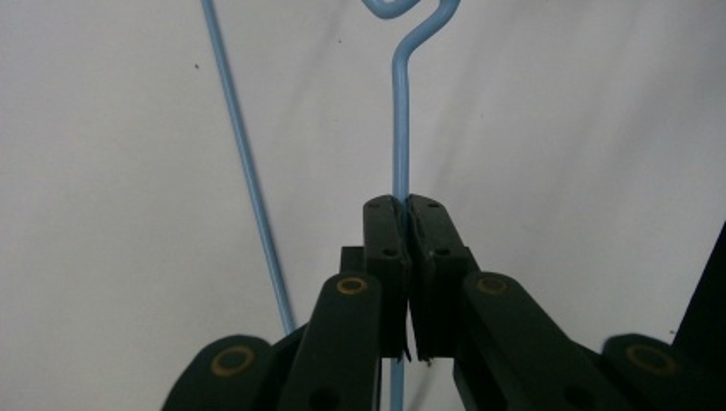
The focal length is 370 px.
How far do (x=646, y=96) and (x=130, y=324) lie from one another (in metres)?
0.251

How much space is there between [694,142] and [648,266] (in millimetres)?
57

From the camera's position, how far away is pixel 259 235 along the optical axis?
168 mm

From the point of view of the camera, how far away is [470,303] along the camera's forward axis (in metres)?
0.063

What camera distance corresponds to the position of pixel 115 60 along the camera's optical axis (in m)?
0.179

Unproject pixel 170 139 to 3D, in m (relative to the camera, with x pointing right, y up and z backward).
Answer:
(-0.091, 0.031, -0.174)

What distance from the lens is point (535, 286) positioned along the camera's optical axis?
15.8cm

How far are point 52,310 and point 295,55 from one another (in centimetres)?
16.4

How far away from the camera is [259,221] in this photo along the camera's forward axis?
0.168m

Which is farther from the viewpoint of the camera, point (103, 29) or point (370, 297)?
point (103, 29)

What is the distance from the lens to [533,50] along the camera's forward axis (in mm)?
165

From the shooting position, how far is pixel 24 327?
0.562 feet

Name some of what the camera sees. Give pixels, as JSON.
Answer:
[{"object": "thin blue wire", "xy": [398, 146]}]

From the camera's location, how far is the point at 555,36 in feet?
0.542

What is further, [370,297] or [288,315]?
[288,315]

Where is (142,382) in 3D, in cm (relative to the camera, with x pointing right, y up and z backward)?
(-9.9, -8.0, -16.6)

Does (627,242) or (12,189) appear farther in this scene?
(12,189)

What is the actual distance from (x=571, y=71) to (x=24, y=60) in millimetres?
260
